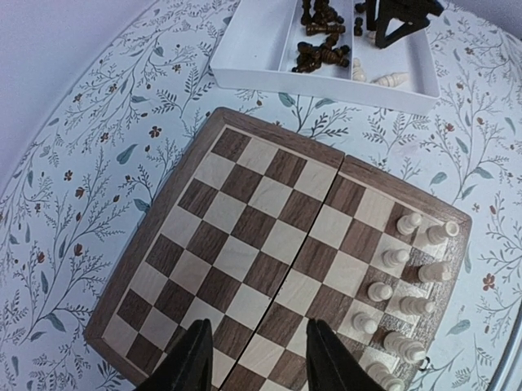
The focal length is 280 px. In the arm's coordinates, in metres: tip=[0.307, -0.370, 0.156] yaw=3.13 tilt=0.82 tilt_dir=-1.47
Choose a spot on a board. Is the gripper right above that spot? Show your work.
Board: pixel (267, 231)
Where the gripper would land: (277, 311)
Gap right in the image ~ -0.008 m
Gap up in the image ~ 0.067 m
Image right, in the arm's axes = (cos(yaw), sin(yaw)) = (cos(3.13), sin(3.13)) = (-1.000, 0.012)
Image up, in the arm's axes = (-sin(yaw), cos(yaw)) = (-0.012, -1.000)
Move = gap right * image right + gap up * image up = -0.008 * (-1.000, 0.012) + 0.067 * (-0.012, -1.000) = (0.007, -0.067) m
New position = tip + move = (0.307, -0.370) + (0.007, -0.067) = (0.314, -0.437) m
Distance to move = sqrt(0.007**2 + (-0.067)**2) = 0.067 m
Lined up (within 0.02 m)? 0.067 >= 0.02, so no
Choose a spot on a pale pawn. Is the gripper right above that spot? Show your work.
Pale pawn: pixel (379, 292)
Where the gripper would land: (277, 311)
Gap right in the image ~ 0.079 m
Gap up in the image ~ 0.011 m
Image right, in the arm's axes = (cos(yaw), sin(yaw)) = (cos(3.13), sin(3.13)) = (-1.000, 0.012)
Image up, in the arm's axes = (-sin(yaw), cos(yaw)) = (-0.012, -1.000)
Move = gap right * image right + gap up * image up = 0.079 * (-1.000, 0.012) + 0.011 * (-0.012, -1.000) = (-0.079, -0.010) m
New position = tip + move = (0.307, -0.370) + (-0.079, -0.010) = (0.228, -0.380) m
Distance to move = sqrt((-0.079)**2 + (-0.010)**2) = 0.080 m
Lined up (within 0.02 m)? 0.080 >= 0.02, so no
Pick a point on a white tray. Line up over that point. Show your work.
White tray: pixel (256, 53)
Where the gripper would land: (277, 311)
Gap right in the image ~ -0.021 m
Gap up in the image ~ 0.308 m
Image right, in the arm's axes = (cos(yaw), sin(yaw)) = (cos(3.13), sin(3.13)) = (-1.000, 0.012)
Image up, in the arm's axes = (-sin(yaw), cos(yaw)) = (-0.012, -1.000)
Move = gap right * image right + gap up * image up = -0.021 * (-1.000, 0.012) + 0.308 * (-0.012, -1.000) = (0.017, -0.308) m
New position = tip + move = (0.307, -0.370) + (0.017, -0.308) = (0.324, -0.678) m
Distance to move = sqrt(0.017**2 + (-0.308)**2) = 0.308 m
Lined up before moving (within 0.02 m)? 0.308 >= 0.02, so no
